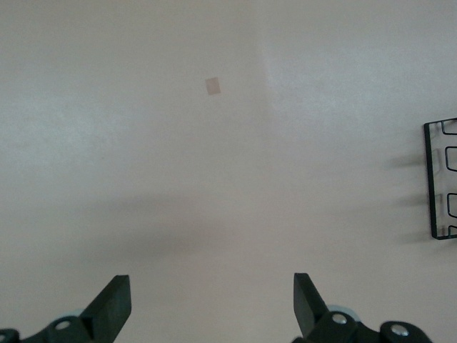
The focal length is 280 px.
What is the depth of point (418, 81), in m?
0.502
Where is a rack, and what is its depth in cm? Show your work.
Location: (439, 179)
Opposite edges: (440, 121), (440, 239)
Size in pixels = 239 - 121 = 118 px
Actual size: about 22.7 cm
Depth = focal length * actual size / size in pixels = 280 * 22.7 / 118 = 53.9 cm
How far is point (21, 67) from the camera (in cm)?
51.7
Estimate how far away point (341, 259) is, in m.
0.546
